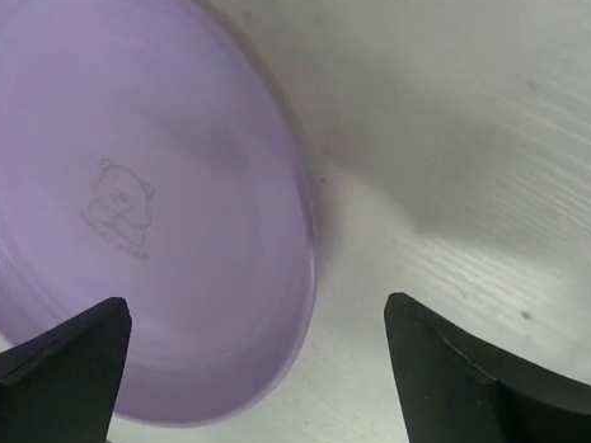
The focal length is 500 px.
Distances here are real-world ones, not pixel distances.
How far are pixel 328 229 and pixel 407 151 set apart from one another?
0.040 metres

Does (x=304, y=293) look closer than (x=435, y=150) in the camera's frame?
No

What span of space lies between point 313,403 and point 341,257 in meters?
0.075

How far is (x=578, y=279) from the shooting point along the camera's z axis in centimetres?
15.6

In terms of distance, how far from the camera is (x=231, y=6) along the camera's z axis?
0.164 metres

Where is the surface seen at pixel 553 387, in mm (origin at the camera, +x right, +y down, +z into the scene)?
(40, 26, 77)

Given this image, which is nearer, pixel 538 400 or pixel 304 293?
pixel 538 400

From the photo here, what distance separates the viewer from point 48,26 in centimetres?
18.4

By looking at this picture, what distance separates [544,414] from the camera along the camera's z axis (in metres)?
0.063

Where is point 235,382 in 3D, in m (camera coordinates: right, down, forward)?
(-0.025, 0.067, 0.206)

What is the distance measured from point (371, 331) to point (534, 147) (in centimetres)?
8.7

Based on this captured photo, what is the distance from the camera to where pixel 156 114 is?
18.6 centimetres

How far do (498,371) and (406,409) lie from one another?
49 millimetres

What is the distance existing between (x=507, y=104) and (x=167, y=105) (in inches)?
4.46

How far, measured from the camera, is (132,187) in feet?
0.669

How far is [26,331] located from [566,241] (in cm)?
24.1

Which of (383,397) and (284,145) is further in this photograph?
(383,397)

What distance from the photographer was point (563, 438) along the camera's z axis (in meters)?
0.058

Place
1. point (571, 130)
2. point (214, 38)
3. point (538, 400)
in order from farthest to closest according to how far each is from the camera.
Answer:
point (214, 38), point (571, 130), point (538, 400)

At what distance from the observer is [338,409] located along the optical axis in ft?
0.701

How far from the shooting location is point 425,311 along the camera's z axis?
0.124m

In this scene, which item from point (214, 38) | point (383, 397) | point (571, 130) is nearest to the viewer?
point (571, 130)

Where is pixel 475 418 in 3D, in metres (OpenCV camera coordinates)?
(0.030, 0.033, 0.084)
